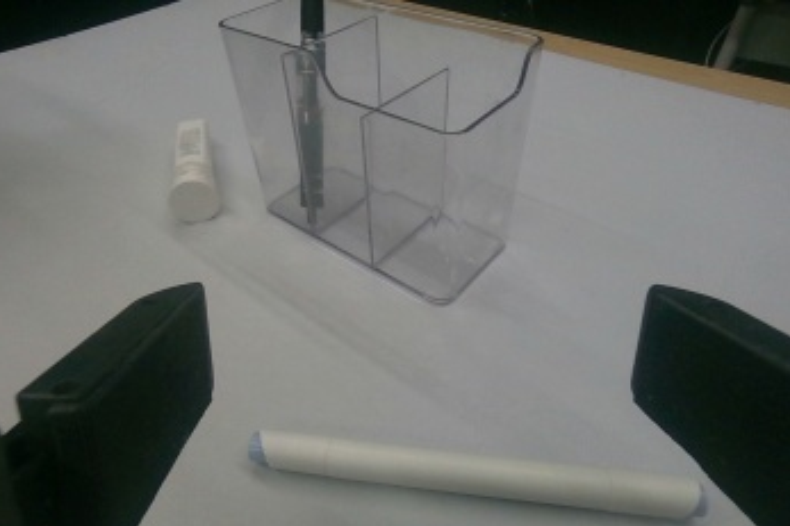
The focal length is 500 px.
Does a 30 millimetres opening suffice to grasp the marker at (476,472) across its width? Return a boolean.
true
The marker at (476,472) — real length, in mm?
around 144 millimetres
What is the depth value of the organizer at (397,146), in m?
around 0.18 metres
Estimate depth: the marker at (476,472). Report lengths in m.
around 0.16 metres
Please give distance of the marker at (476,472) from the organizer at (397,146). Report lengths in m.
around 0.12 metres
